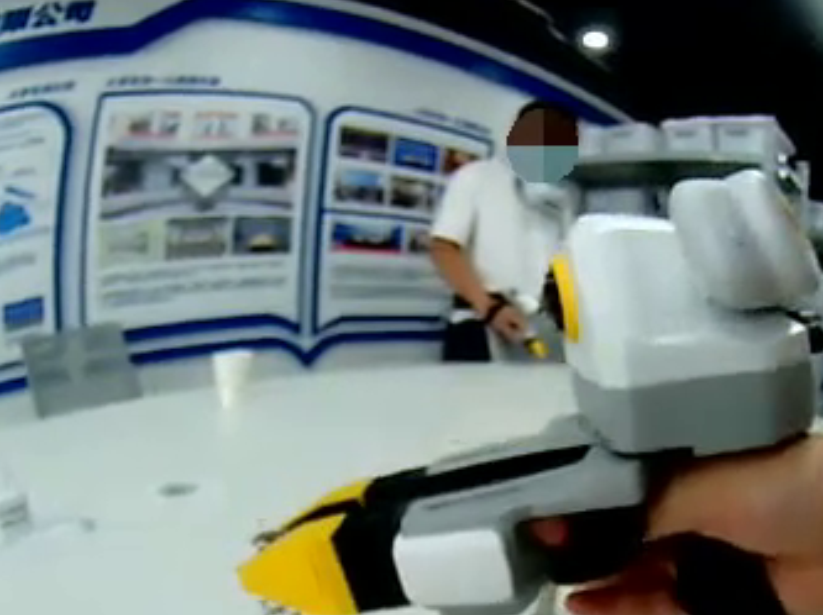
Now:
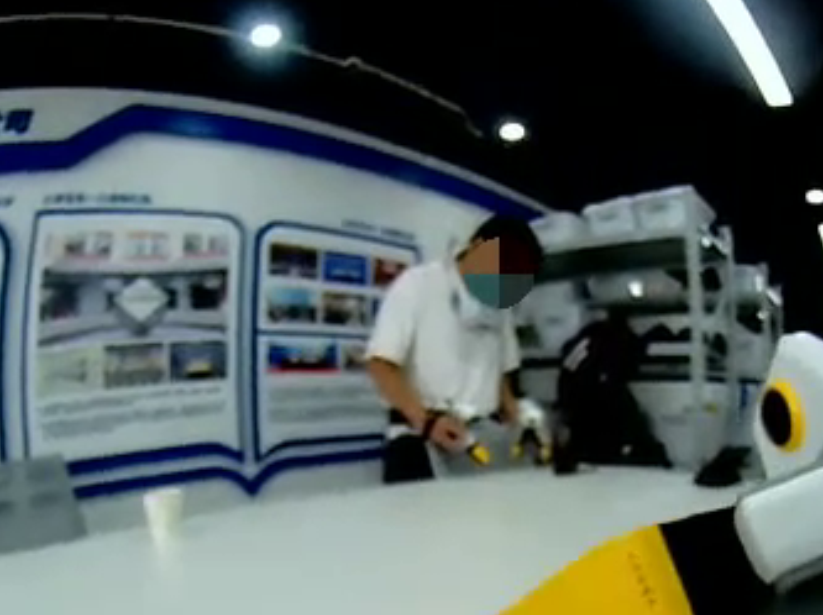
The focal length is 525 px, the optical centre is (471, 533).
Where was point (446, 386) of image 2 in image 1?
[506, 269]
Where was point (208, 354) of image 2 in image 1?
[272, 229]
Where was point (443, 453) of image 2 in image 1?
[502, 340]
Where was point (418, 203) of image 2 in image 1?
[495, 99]
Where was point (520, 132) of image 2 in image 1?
[603, 41]
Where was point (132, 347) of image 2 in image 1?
[195, 220]
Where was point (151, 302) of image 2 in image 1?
[217, 178]
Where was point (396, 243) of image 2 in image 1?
[470, 135]
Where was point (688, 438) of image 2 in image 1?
hidden
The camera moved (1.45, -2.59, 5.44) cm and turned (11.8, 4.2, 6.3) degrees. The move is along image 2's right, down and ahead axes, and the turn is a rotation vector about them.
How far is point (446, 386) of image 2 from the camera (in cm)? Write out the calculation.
Same point in image 1: (506, 269)
Lens distortion: too large to triangulate
Depth by eye ≈ 151.7 cm
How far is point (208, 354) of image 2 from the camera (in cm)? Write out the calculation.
Same point in image 1: (272, 229)
Lens distortion: too large to triangulate
Depth by eye ≈ 193.2 cm
